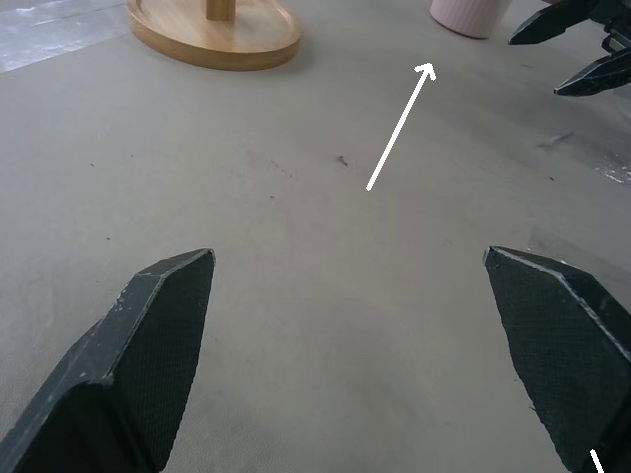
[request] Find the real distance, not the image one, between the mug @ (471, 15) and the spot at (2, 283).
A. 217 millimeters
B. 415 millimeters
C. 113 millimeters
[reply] B. 415 millimeters
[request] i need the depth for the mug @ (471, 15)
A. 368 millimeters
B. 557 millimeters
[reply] A. 368 millimeters
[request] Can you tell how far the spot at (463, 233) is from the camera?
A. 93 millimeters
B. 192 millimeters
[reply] B. 192 millimeters
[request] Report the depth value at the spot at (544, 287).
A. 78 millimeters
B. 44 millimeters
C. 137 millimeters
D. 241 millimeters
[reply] A. 78 millimeters
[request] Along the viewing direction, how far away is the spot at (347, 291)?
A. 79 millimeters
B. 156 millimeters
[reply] B. 156 millimeters
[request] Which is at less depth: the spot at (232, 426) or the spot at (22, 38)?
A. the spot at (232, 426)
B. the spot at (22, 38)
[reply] A. the spot at (232, 426)
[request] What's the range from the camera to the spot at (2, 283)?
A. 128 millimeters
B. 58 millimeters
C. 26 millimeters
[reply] A. 128 millimeters
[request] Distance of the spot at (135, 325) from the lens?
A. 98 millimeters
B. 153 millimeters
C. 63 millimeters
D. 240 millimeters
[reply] C. 63 millimeters
